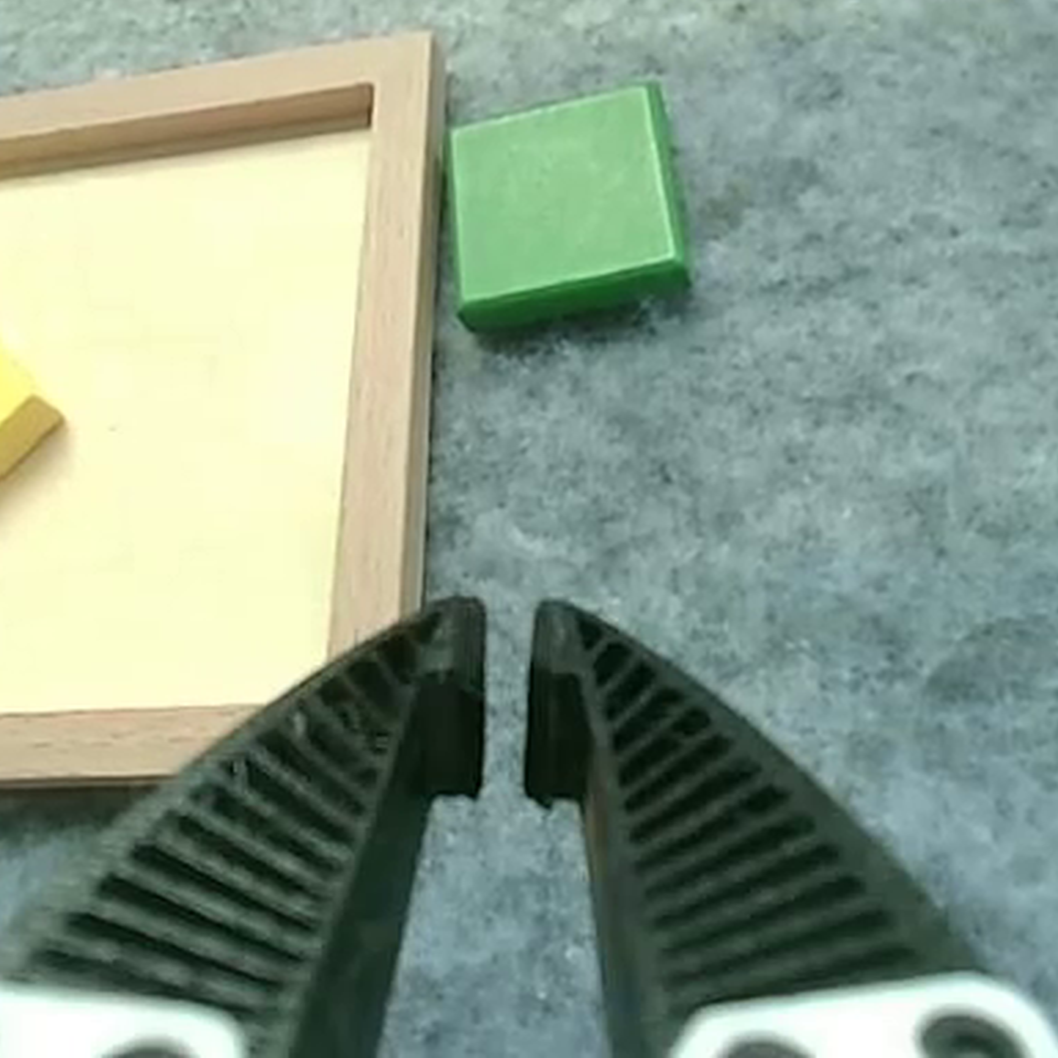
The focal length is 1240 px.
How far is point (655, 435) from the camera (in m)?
0.179
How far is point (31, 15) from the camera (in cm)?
24.5
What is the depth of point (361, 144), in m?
0.210
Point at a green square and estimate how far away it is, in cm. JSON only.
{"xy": [564, 190], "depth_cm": 18.7}
